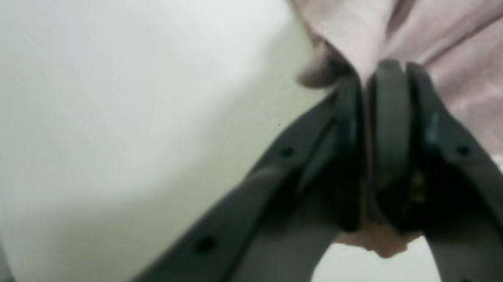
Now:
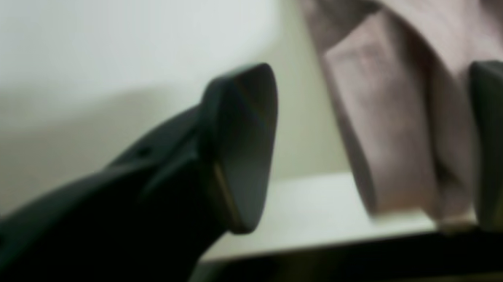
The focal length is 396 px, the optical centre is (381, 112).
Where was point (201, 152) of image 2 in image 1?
on the gripper
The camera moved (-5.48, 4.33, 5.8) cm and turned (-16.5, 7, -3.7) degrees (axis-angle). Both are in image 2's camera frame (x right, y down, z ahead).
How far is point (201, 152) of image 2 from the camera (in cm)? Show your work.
Match in image 1: it moves with the camera, so can't triangulate
Estimated depth ≈ 7.9 cm
